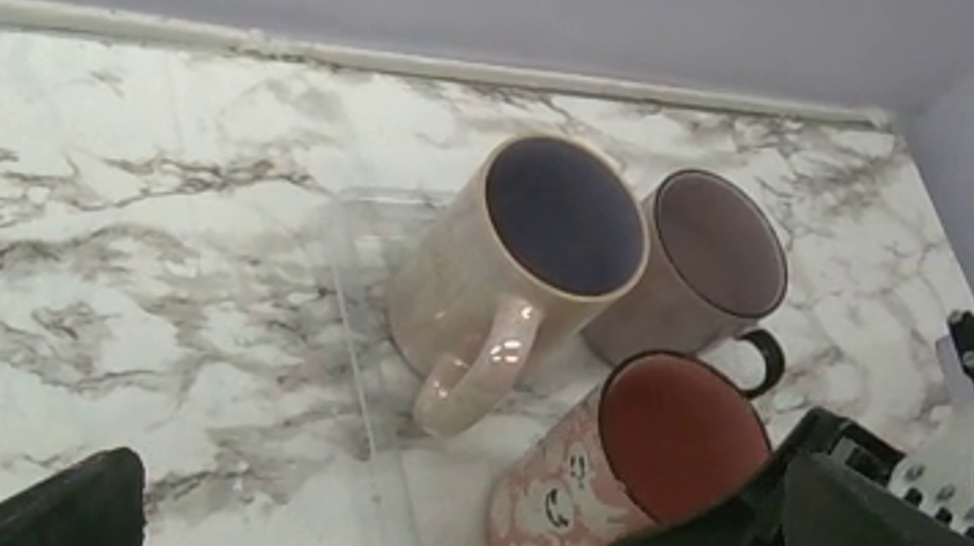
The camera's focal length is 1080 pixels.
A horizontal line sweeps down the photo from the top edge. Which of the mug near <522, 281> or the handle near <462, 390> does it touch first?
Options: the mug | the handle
the mug
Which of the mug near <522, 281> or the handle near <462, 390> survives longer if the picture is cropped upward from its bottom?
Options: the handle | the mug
the mug
